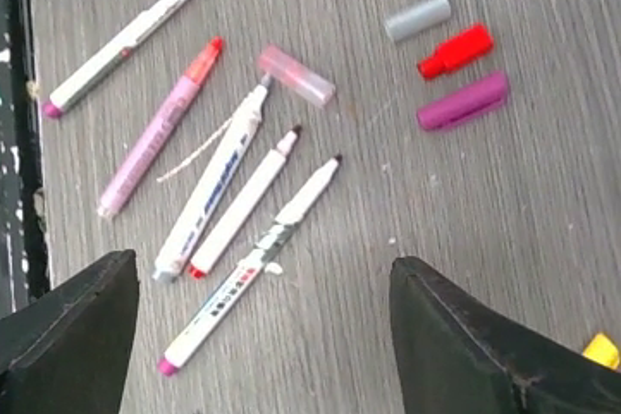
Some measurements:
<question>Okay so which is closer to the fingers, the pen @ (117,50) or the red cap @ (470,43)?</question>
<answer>the red cap</answer>
